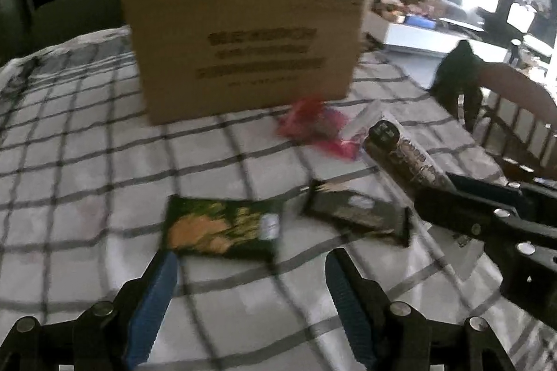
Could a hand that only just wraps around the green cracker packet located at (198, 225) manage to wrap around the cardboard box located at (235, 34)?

no

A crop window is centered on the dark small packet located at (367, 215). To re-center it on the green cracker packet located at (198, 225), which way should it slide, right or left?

left

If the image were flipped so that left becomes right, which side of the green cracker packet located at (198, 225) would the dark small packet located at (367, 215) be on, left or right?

left

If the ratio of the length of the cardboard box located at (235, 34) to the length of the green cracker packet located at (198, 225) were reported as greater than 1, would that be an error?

no

